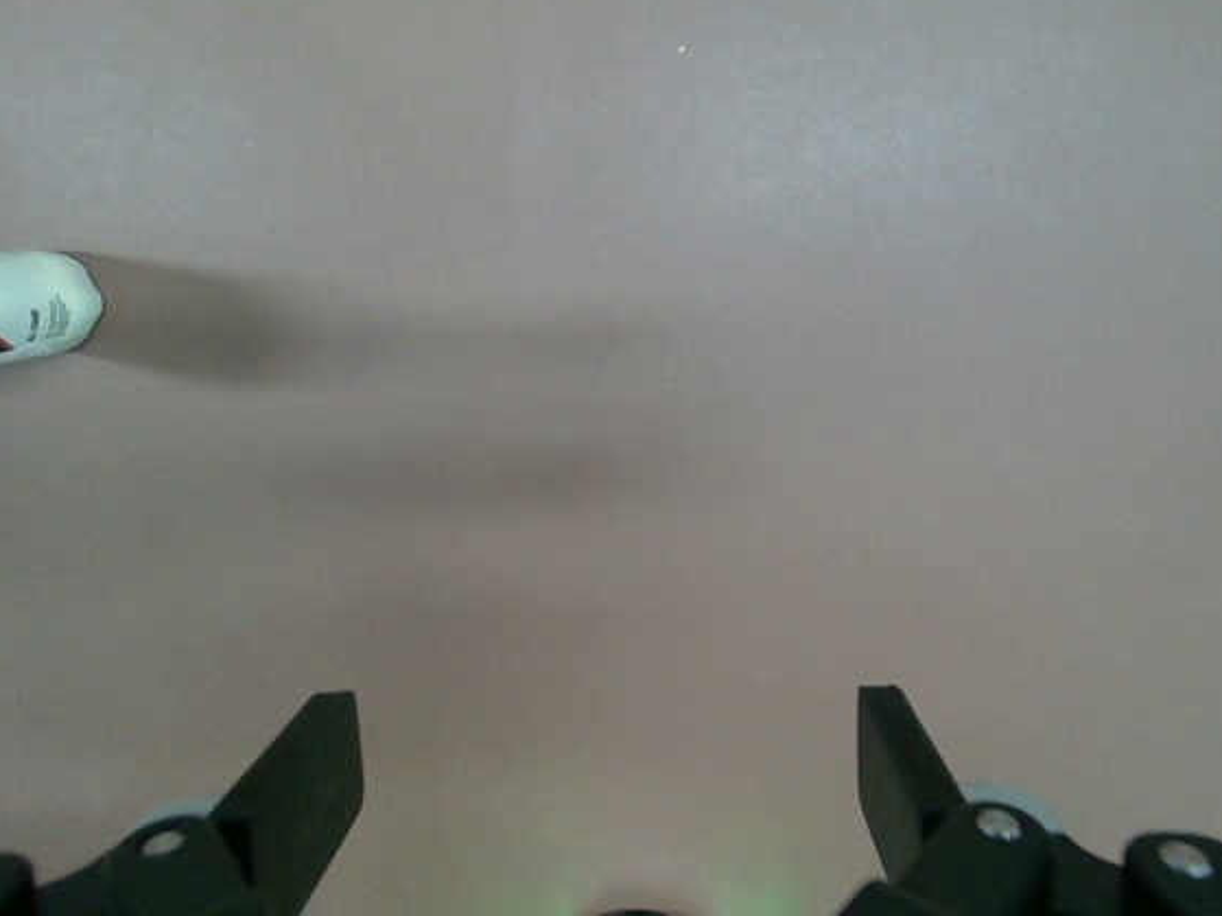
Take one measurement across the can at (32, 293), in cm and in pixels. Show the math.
Actual size ≈ 6.9 cm
Edge pixels: (32, 252), (32, 357)
Apparent size = 357 - 252 = 105 px
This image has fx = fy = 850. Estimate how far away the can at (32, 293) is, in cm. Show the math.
Depth = focal length · actual size / apparent size = 850 · 6.9 / 105 = 55.9 cm
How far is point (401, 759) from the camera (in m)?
0.67
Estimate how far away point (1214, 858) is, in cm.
9.3
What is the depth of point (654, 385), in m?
0.60
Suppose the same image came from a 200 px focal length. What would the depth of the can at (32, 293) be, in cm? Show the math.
Depth = focal length · actual size / apparent size = 200 · 6.9 / 105 = 13.1 cm
